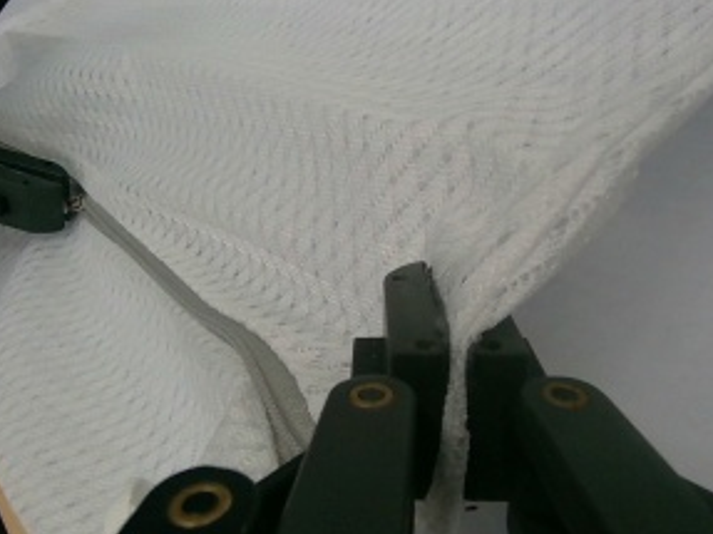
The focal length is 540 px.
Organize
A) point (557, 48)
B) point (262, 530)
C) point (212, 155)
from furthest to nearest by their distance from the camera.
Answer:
1. point (212, 155)
2. point (557, 48)
3. point (262, 530)

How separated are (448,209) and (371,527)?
0.08 m

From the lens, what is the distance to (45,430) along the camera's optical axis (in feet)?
0.59

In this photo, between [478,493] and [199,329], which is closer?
[478,493]

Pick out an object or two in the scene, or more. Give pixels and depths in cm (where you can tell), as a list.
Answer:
- white mesh bag (361, 140)
- grey zipper (199, 309): 16.9 cm

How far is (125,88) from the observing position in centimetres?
23.7

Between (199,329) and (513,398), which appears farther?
(199,329)

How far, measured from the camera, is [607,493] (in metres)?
0.05

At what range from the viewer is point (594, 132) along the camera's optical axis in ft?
0.33

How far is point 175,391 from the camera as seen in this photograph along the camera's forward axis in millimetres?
162

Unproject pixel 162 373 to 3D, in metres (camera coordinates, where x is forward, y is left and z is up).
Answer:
(0.169, 0.060, -0.033)

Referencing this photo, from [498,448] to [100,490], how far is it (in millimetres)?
129

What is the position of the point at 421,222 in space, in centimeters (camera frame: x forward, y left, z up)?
(12.6, -1.5, 1.0)

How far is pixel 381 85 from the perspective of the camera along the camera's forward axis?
0.17 metres

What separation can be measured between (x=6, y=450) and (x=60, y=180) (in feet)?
0.33

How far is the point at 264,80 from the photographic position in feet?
0.63

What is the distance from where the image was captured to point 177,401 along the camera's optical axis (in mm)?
159

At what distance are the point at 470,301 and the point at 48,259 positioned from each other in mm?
196
